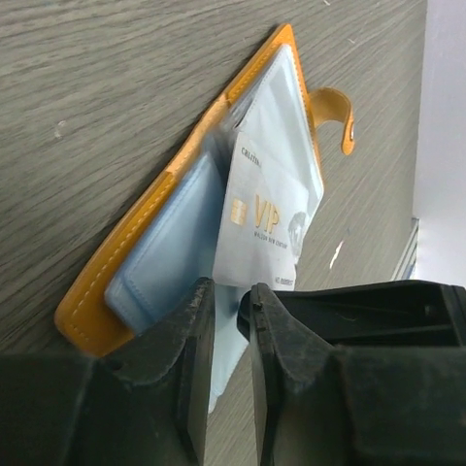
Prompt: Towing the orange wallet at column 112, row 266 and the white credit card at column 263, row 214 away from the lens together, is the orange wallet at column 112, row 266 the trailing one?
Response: yes

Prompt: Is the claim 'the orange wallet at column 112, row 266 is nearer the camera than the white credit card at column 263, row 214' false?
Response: no

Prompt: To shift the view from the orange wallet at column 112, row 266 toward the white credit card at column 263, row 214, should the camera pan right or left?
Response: right

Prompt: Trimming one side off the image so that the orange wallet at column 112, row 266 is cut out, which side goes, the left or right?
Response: left

